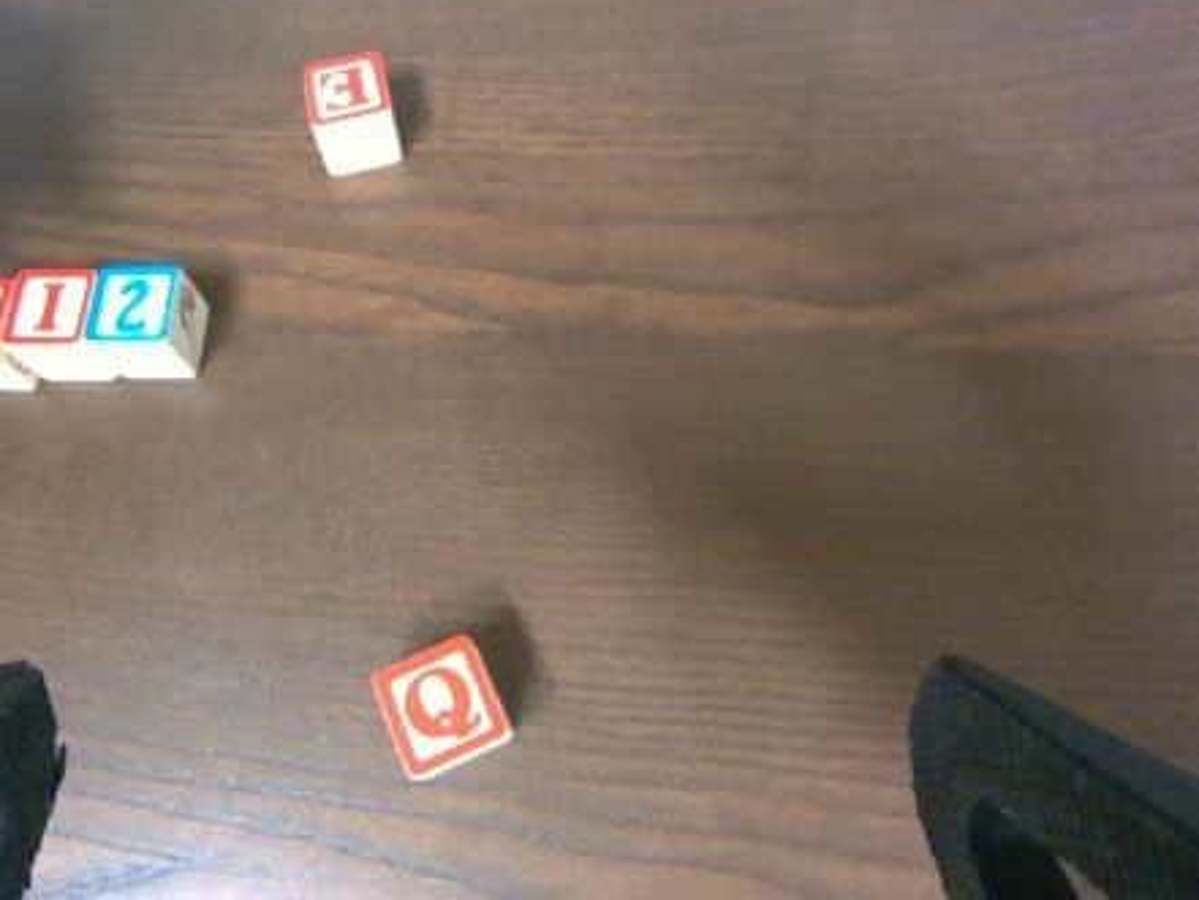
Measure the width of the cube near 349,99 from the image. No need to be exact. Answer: 3 cm.
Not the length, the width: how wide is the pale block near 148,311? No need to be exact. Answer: 4 cm.
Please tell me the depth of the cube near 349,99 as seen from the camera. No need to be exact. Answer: 32 cm.
